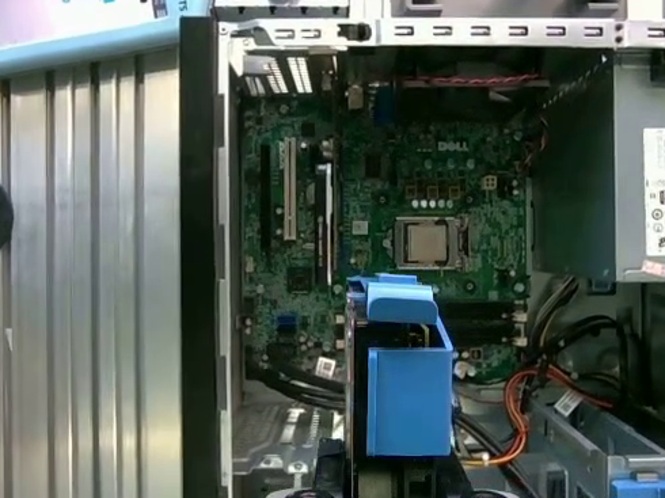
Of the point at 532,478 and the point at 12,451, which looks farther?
the point at 12,451

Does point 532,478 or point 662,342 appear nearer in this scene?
point 532,478

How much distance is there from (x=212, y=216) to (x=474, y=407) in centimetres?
29.6

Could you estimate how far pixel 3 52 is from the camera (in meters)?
0.459

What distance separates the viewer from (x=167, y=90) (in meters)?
0.483

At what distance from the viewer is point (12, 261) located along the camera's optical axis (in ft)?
1.598

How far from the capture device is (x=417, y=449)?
12.5 cm

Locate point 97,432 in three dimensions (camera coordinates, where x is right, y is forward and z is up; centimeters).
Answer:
(-20.9, 48.4, -16.3)

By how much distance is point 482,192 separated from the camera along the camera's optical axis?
459 millimetres

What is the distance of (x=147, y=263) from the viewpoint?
48.2 cm

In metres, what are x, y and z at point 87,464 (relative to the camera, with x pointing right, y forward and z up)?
(-0.218, 0.484, -0.192)

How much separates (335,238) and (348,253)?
0.069m

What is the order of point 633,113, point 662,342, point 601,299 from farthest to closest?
point 601,299 > point 662,342 > point 633,113

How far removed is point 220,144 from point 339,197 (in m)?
0.151

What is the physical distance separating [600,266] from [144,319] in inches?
14.65

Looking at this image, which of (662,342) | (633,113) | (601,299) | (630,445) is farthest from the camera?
(601,299)

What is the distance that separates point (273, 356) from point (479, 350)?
17.3 centimetres

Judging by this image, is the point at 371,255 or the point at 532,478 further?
the point at 371,255

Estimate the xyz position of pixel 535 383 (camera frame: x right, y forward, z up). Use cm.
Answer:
(17.1, 44.5, -11.3)

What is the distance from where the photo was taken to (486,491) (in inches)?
4.47

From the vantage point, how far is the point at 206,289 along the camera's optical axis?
30.8 cm

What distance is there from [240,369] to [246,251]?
0.327 feet

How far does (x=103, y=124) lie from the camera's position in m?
0.486
